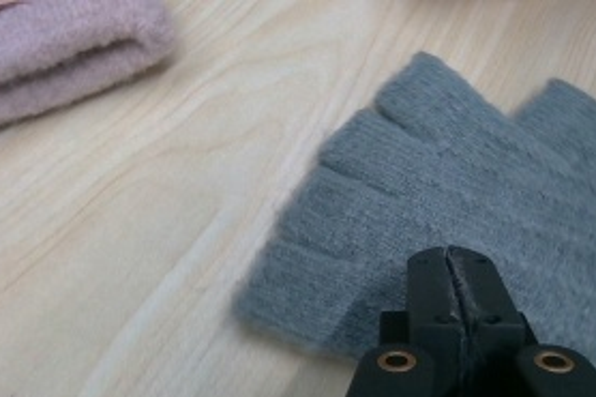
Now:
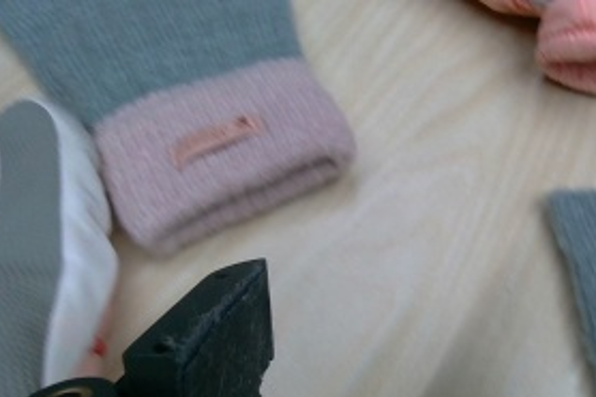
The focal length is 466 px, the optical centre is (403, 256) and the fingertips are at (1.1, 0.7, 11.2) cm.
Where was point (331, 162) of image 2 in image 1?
[137, 44]
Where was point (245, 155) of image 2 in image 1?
[10, 27]
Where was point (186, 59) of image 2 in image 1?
out of view
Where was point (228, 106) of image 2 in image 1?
out of view
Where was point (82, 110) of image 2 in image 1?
out of view
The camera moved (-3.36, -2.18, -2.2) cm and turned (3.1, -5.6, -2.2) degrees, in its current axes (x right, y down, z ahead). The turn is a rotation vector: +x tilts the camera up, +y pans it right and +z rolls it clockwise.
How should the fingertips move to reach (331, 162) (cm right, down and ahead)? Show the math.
In image 1: (137, 44)
Lens distortion: small
Corrected for the turn = (137, 44) rotated by (-3.1, 5.6, 2.2) degrees = (207, 74)
Shift in x = 207 - 331 = -124 px
Pixels from centre = 207 - 403 = -196 px
Depth = (focal length * move right - pixels from centre * move ahead) / shift = (466 * (-3.36) - (-196) * (-2.2)) / (-124) = (-1565.76 - 431.2) / (-124) = -1996.96 / (-124) = 16.1 cm
Right of the camera = (x - centre x) * depth / focal length = (331 - 403) * 16.1 / 466 = -2.5 cm
Down from the camera = (y - centre y) * depth / focal length = (162 - 256) * 16.1 / 466 = -3.2 cm
From the fingertips = (right, down, depth) - fingertips = (-2.5, -3.2, 16.1) - (1.1, 0.7, 11.2) = (-3.6, -3.9, 4.9) cm
Would the fingertips close on that exact spot? no
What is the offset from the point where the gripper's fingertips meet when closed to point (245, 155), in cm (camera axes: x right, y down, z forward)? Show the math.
In image 1: (10, 27)
Lens distortion: small
Corrected for the turn = (10, 27) rotated by (-3.1, 5.6, 2.2) degrees = (98, 60)
Shift in x = 98 - 245 = -147 px
Pixels from centre = 98 - 403 = -305 px
Depth = (focal length * move right - pixels from centre * move ahead) / shift = (466 * (-3.36) - (-305) * (-2.2)) / (-147) = (-1565.76 - 671) / (-147) = -2236.76 / (-147) = 15.2 cm
Right of the camera = (x - centre x) * depth / focal length = (245 - 403) * 15.2 / 466 = -5.2 cm
Down from the camera = (y - centre y) * depth / focal length = (155 - 256) * 15.2 / 466 = -3.3 cm
From the fingertips = (right, down, depth) - fingertips = (-5.2, -3.3, 15.2) - (1.1, 0.7, 11.2) = (-6.3, -4.0, 4.0) cm
Would the fingertips close on that exact spot? no
